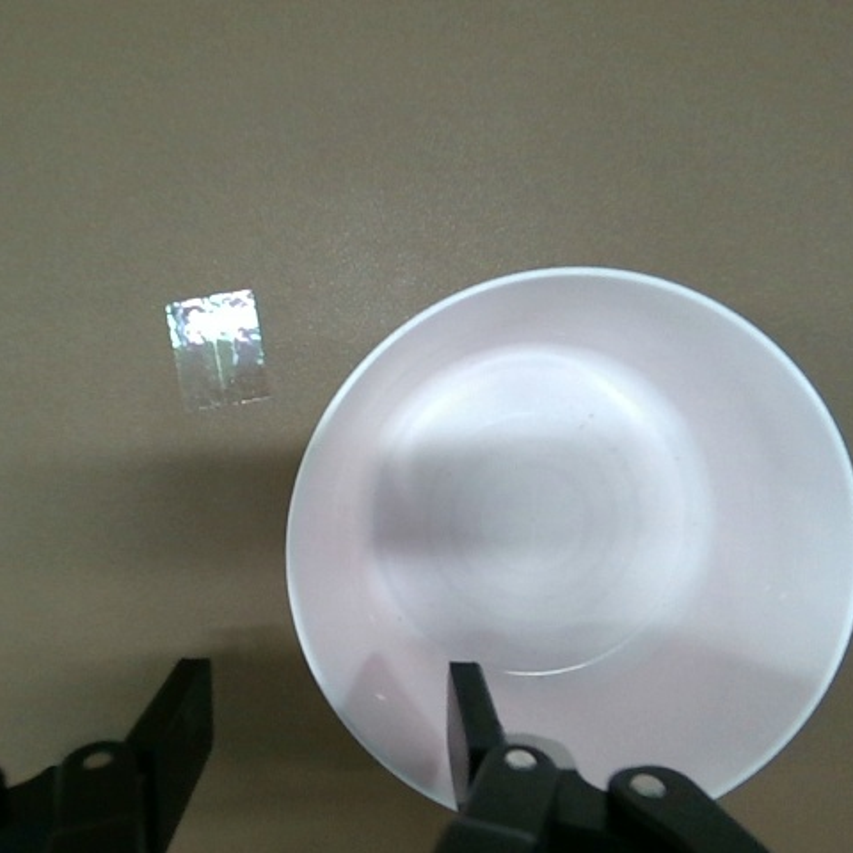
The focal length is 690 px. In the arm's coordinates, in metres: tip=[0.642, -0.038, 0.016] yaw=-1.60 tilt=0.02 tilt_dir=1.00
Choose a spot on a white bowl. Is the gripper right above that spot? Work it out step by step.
White bowl: pixel (576, 487)
Spot straight below the gripper: (335, 655)
Error right in the image ≈ 0.066 m
Error up in the image ≈ 0.045 m
Image right, in the arm's axes = (cos(yaw), sin(yaw)) = (cos(-1.60), sin(-1.60)) = (-0.029, -1.000)
Image up, in the arm's axes = (-sin(yaw), cos(yaw)) = (1.000, -0.029)
Move = error right * image right + error up * image up = 0.066 * (-0.029, -1.000) + 0.045 * (1.000, -0.029) = (0.043, -0.067) m
New position = tip + move = (0.642, -0.038) + (0.043, -0.067) = (0.685, -0.105) m
Distance to move = sqrt(0.043^2 + (-0.067)^2) = 0.080 m
Lined up (within 0.02 m)? 0.080 >= 0.02, so no
